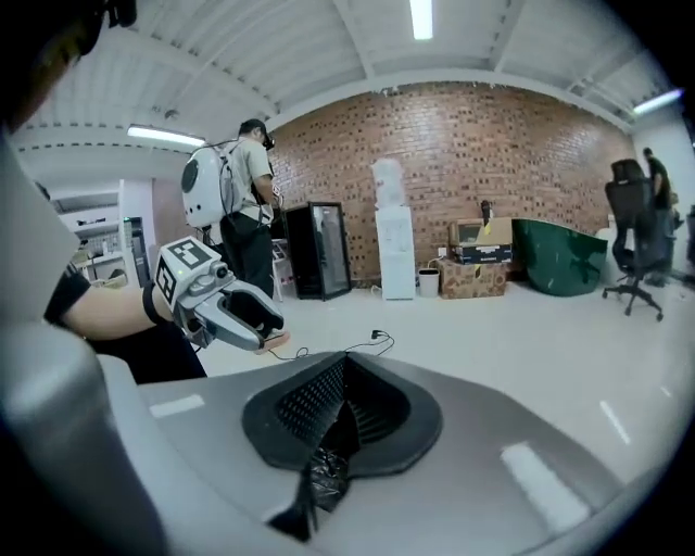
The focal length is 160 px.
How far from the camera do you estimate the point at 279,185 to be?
2.078 metres

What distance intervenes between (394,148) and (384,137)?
180 millimetres

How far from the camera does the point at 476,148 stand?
1.242m

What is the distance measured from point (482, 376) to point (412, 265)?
102.1 centimetres

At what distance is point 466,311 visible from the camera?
3.593 feet

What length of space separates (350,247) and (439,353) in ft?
4.954

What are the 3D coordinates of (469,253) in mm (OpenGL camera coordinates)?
(1061, 168, -1237)

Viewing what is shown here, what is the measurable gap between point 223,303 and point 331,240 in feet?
5.475

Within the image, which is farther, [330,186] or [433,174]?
[330,186]

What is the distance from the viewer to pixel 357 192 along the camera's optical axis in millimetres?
1790

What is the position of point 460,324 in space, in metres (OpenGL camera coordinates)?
(0.767, -0.351, -0.960)

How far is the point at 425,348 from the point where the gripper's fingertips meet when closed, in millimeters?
919

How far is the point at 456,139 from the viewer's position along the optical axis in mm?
1288

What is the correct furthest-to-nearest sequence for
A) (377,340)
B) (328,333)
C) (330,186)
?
(330,186) > (328,333) > (377,340)

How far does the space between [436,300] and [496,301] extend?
0.547 meters

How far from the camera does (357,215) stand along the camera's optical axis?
6.105ft

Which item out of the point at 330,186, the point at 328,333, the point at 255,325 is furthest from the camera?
the point at 330,186

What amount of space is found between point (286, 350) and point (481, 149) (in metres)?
2.632

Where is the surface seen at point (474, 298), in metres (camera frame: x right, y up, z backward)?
(1.150, -0.233, -1.275)

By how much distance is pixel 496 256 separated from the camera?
115.0cm

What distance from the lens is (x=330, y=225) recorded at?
5.825ft

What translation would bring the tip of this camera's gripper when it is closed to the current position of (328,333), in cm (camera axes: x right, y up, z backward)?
(-13.4, -38.3, -101.3)

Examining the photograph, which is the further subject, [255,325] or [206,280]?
[255,325]

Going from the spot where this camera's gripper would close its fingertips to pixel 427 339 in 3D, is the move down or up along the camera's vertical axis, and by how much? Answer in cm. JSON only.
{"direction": "down", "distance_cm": 35.0}

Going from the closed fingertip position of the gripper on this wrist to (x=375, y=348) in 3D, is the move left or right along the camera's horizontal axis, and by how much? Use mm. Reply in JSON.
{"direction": "right", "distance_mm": 164}

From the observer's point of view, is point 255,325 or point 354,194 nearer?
point 255,325

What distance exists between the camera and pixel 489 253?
1.172 m
